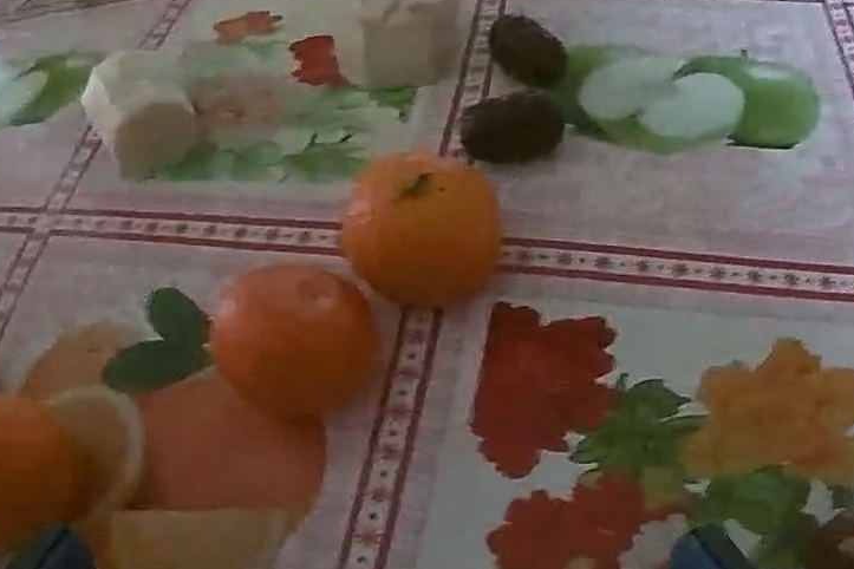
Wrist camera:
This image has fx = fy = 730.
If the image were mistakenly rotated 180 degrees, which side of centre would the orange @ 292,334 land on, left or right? right
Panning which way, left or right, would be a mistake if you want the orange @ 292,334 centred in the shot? right
